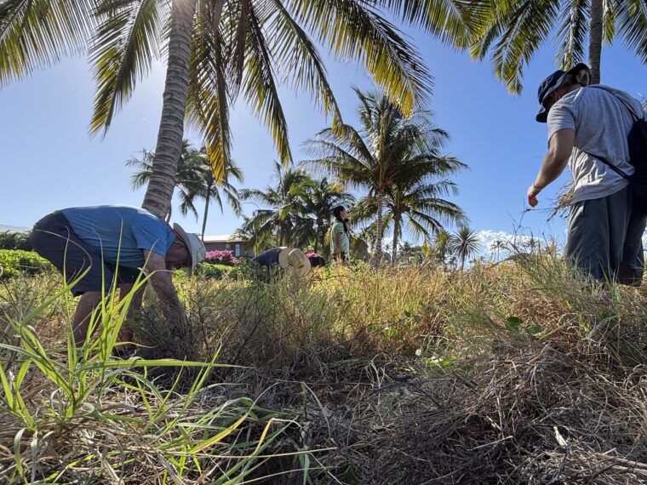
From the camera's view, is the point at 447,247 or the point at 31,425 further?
the point at 447,247

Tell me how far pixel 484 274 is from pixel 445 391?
1.45m

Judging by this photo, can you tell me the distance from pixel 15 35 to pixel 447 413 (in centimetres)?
685

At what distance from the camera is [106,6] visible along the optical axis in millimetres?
5807

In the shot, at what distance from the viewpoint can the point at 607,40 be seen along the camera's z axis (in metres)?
8.43

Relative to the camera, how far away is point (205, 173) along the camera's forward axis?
30.5 m

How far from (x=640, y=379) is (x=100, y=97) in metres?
7.83

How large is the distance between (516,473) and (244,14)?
5.98 m

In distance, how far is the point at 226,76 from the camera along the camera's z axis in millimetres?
6589

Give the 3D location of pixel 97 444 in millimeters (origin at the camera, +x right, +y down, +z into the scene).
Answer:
(-467, 428, 813)

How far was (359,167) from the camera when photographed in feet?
56.5

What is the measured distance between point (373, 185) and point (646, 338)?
16684 millimetres

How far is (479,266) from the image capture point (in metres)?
2.70

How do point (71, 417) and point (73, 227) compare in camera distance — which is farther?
point (73, 227)

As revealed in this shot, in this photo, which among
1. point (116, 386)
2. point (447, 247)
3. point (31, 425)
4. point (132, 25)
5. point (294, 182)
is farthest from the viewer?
point (294, 182)

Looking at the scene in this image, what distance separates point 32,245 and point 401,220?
19.1m

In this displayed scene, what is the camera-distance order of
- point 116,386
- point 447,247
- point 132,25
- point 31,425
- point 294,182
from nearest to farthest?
point 31,425, point 116,386, point 447,247, point 132,25, point 294,182

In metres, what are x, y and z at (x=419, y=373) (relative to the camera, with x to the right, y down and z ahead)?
(0.42, 0.57, 1.53)

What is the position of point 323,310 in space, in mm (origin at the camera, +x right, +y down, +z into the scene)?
(11, 467, 2484)

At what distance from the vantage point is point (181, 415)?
852mm

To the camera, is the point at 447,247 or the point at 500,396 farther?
the point at 447,247

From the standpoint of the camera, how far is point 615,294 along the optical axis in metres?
1.29

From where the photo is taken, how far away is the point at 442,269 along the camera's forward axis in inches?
127
